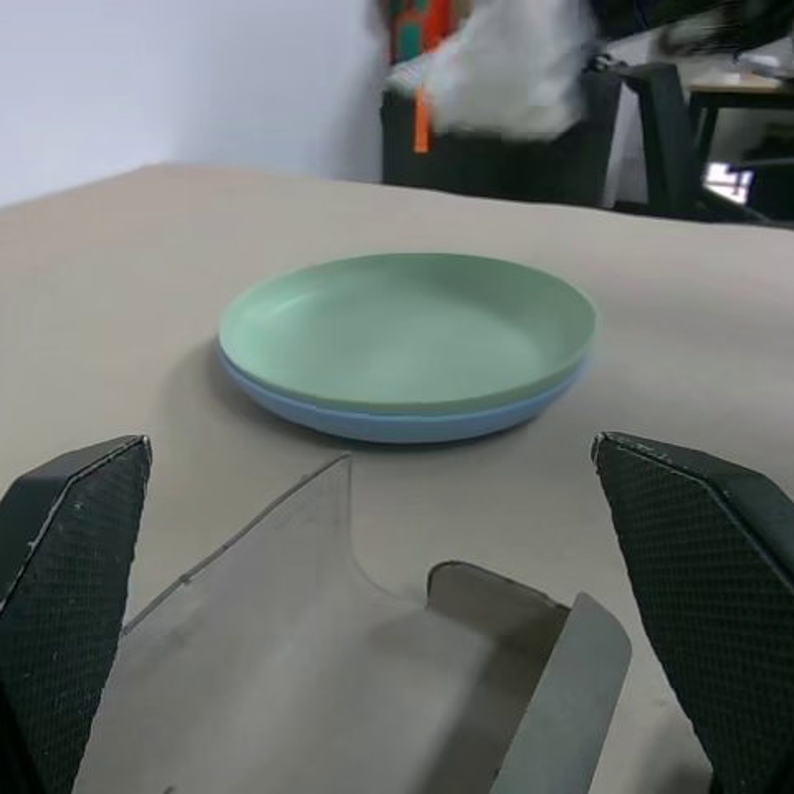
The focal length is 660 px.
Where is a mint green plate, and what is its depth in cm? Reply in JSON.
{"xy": [387, 331], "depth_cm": 38.3}
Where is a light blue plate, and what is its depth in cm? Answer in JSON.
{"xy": [384, 429], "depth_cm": 27.3}
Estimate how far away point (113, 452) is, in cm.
8.9
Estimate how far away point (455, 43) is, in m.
0.307
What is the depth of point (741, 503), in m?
0.070
